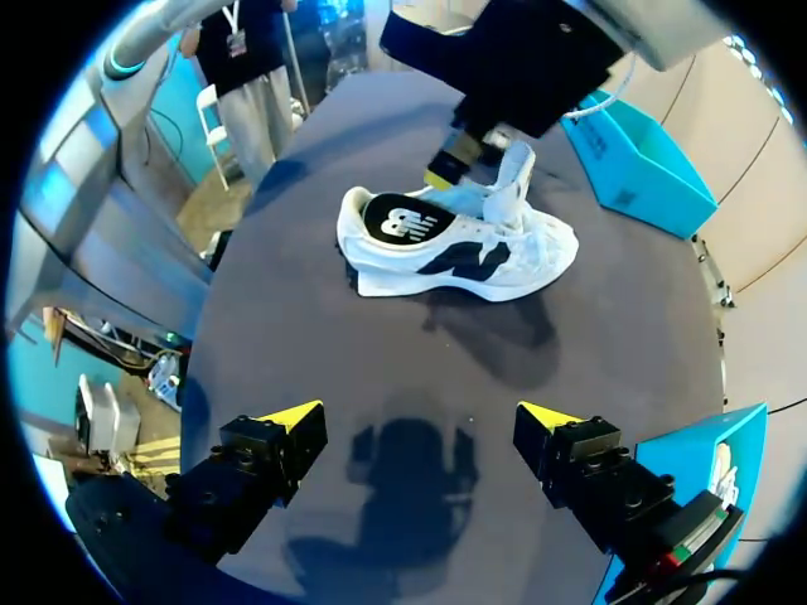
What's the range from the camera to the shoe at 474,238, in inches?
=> 9.7 in
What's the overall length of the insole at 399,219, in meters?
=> 0.080 m
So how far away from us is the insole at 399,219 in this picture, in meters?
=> 0.250 m
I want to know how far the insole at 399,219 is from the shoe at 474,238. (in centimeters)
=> 7.6 cm
